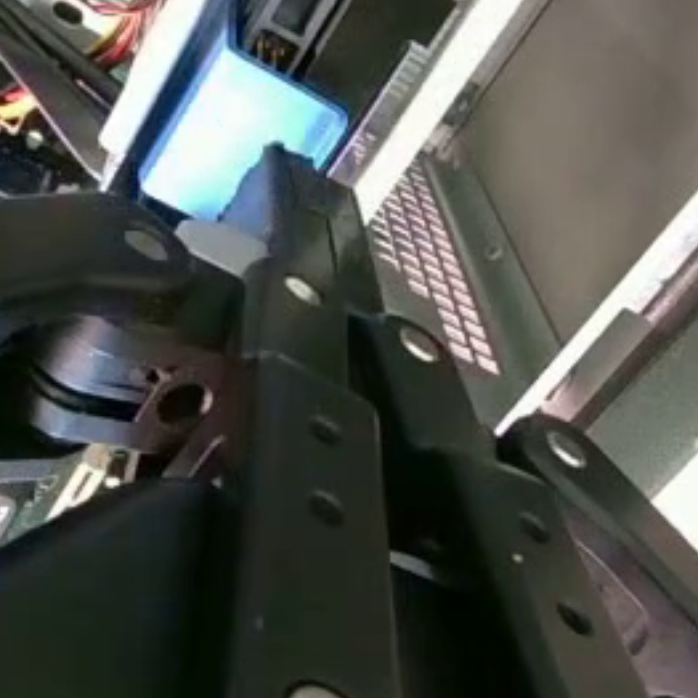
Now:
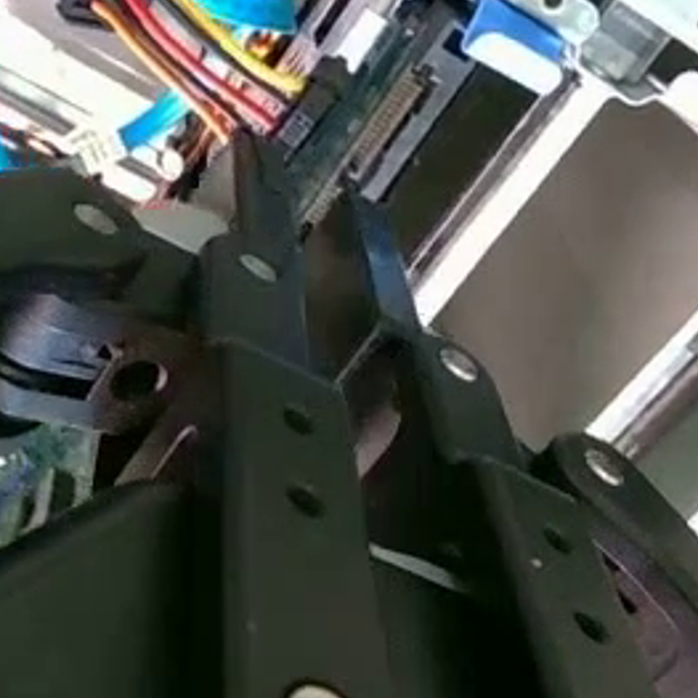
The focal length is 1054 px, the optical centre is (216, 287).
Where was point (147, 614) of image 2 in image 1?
on the gripper
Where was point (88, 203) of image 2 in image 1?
on the gripper
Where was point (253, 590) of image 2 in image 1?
on the gripper
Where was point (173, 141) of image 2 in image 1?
out of view
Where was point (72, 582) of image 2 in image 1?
on the gripper
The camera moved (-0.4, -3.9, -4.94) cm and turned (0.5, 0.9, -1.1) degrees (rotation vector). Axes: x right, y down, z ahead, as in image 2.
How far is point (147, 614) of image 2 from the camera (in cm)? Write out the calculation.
In image 1: it moves with the camera, so can't triangulate
Depth ≈ 7.5 cm
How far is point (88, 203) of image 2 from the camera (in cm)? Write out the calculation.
In image 1: it moves with the camera, so can't triangulate
Depth ≈ 11.1 cm
